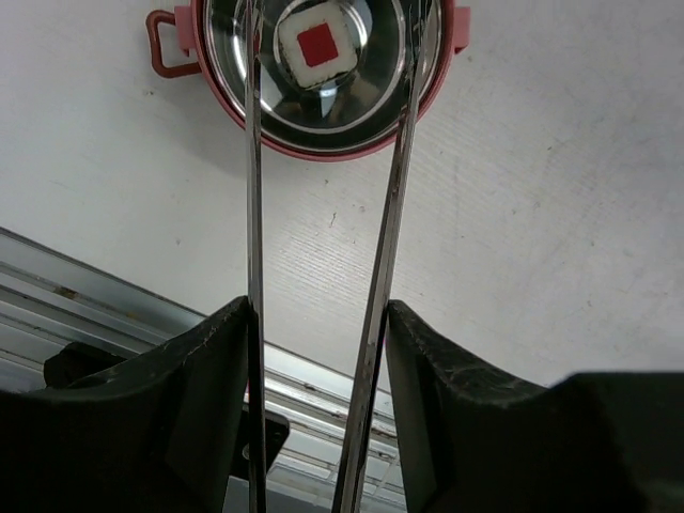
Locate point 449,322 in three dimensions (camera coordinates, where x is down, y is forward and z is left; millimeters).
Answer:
(54, 365, -100)

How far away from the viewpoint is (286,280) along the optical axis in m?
0.336

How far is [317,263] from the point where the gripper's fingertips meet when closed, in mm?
186

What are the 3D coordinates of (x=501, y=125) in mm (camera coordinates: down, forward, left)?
(-103, 318, -128)

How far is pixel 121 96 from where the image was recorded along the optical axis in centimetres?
28.3

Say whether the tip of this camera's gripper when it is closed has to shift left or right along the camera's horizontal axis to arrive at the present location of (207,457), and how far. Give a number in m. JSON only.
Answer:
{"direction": "left", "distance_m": 0.024}

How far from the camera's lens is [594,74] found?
314 millimetres

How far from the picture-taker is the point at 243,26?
0.837 ft

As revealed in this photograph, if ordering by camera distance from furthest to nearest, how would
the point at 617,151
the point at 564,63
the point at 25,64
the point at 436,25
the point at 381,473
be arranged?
the point at 381,473, the point at 617,151, the point at 564,63, the point at 25,64, the point at 436,25

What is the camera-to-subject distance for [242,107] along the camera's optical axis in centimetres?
24.2

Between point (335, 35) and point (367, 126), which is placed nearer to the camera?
point (335, 35)

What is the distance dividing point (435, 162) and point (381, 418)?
23.8 cm

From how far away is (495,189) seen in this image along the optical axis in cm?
33.3

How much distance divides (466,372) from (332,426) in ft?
1.100

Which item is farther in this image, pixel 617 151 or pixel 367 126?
pixel 617 151

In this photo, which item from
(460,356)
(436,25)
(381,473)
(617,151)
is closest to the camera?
(460,356)

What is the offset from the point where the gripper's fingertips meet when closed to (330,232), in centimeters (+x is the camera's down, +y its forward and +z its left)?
(-3.9, 17.9, -0.3)

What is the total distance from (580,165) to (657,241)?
10.8 cm

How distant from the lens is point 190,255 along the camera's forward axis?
0.322 meters

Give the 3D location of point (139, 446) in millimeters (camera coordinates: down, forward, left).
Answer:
(28, 63, 30)

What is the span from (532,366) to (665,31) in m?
0.287

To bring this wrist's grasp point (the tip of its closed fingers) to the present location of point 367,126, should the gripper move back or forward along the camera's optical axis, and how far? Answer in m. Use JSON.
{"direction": "forward", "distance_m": 0.138}

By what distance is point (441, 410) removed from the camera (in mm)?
67

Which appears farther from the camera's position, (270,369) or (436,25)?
(270,369)

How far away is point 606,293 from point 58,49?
0.468 meters

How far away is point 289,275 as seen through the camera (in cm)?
33.5

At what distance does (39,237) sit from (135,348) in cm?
11.1
